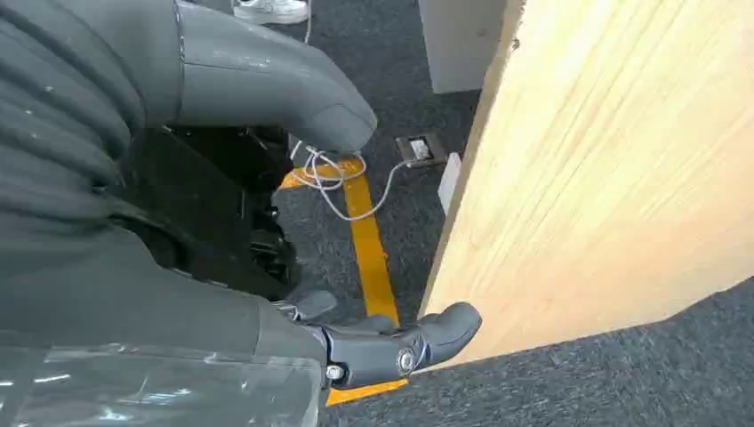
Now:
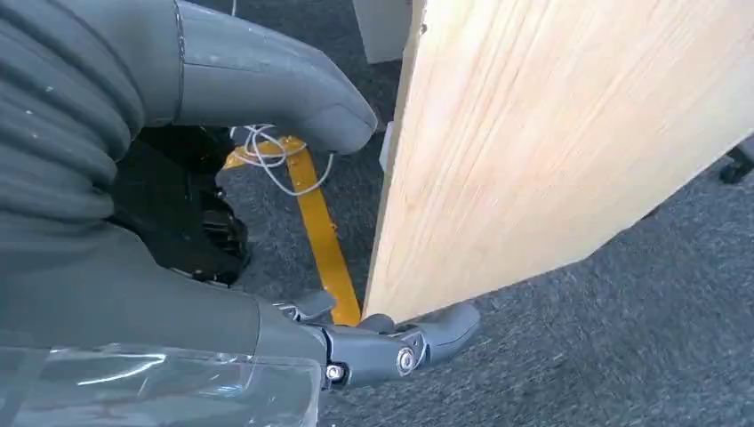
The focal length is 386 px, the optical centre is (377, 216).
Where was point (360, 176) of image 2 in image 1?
[417, 206]
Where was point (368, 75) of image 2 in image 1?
[432, 104]
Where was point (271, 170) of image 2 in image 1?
[327, 193]
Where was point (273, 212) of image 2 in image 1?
[325, 235]
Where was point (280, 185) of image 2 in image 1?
[335, 209]
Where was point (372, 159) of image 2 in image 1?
[431, 191]
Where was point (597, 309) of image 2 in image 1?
[679, 381]
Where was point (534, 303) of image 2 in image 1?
[601, 364]
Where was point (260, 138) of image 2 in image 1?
[319, 160]
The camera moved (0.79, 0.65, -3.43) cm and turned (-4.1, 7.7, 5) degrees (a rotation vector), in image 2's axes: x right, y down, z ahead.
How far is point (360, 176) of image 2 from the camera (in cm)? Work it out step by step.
Same point in image 1: (417, 206)
Lens distortion: small
Corrected for the turn = (417, 206) rotated by (4.1, -7.7, -5) degrees = (363, 177)
Shift in x = 363 - 360 = 3 px, too small to triangulate
Depth by eye ~ 95.4 cm
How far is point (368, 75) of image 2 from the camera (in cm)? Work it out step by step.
Same point in image 1: (432, 104)
Lens distortion: small
Corrected for the turn = (432, 104) rotated by (4.1, -7.7, -5) degrees = (369, 72)
Shift in y = 72 - 75 = -3 px, too small to triangulate
Depth by eye ~ 113.9 cm
